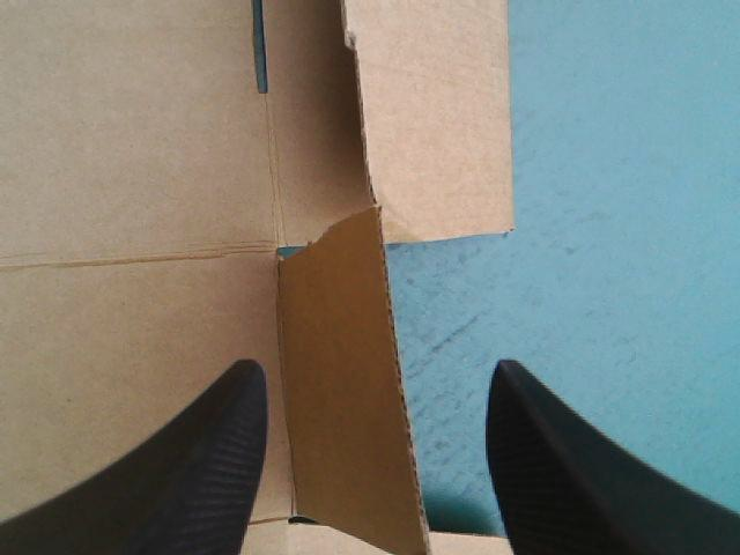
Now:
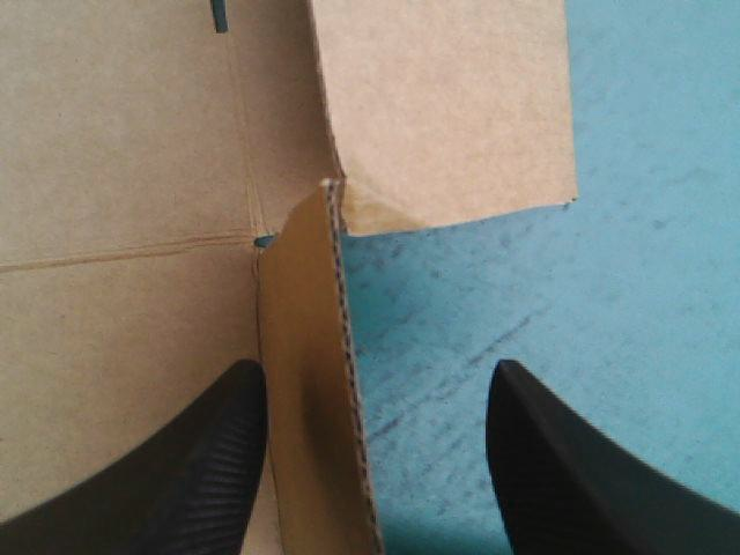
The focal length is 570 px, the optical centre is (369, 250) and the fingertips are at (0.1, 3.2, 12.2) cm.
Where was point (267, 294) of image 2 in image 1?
[292, 291]
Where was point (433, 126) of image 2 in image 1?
[427, 172]
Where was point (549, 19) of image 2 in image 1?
[499, 101]
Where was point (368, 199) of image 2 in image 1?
[388, 219]
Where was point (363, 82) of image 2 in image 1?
[388, 142]
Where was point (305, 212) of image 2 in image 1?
[351, 226]
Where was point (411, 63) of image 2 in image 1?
[415, 130]
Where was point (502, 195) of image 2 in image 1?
[467, 223]
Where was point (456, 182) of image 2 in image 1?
[439, 211]
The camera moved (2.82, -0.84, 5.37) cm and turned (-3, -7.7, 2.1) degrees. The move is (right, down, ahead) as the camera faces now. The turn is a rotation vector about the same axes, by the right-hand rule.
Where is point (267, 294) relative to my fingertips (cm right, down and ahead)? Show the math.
Same point in image 1: (292, 291)
Lens distortion: small
Without the rotation = (292, 291) rotated by (3, 7.7, -2.1) degrees = (370, 262)
Shift in x = 370 - 267 = 103 px
Pixels from centre = 370 - 369 = 1 px
Depth = (focal length × move right - pixels from centre × move ahead) / shift = (570 × 2.82 - 1 × 5.37) / 103 = (1607.4 - 5.37) / 103 = 1602.03 / 103 = 15.6 cm
Right of the camera = (x - centre x) × depth / focal length = (267 - 369) × 15.6 / 570 = -2.8 cm
Down from the camera = (y - centre y) × depth / focal length = (294 - 250) × 15.6 / 570 = 1.2 cm
Offset = (right, down, depth) - fingertips = (-2.8, 1.2, 15.6) - (0.1, 3.2, 12.2) = (-2.9, -2.0, 3.4) cm
Between the fingers? no
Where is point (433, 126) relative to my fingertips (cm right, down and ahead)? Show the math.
Same point in image 1: (427, 172)
Lens distortion: small
Without the rotation = (427, 172) rotated by (3, 7.7, -2.1) degrees = (503, 136)
Shift in x = 503 - 433 = 70 px
Pixels from centre = 503 - 369 = 134 px
Depth = (focal length × move right - pixels from centre × move ahead) / shift = (570 × 2.82 - 134 × 5.37) / 70 = (1607.4 - 719.58) / 70 = 887.82 / 70 = 12.7 cm
Right of the camera = (x - centre x) × depth / focal length = (433 - 369) × 12.7 / 570 = 1.4 cm
Down from the camera = (y - centre y) × depth / focal length = (126 - 250) × 12.7 / 570 = -2.8 cm
Offset = (right, down, depth) - fingertips = (1.4, -2.8, 12.7) - (0.1, 3.2, 12.2) = (1.3, -6.0, 0.5) cm
Between the fingers? no
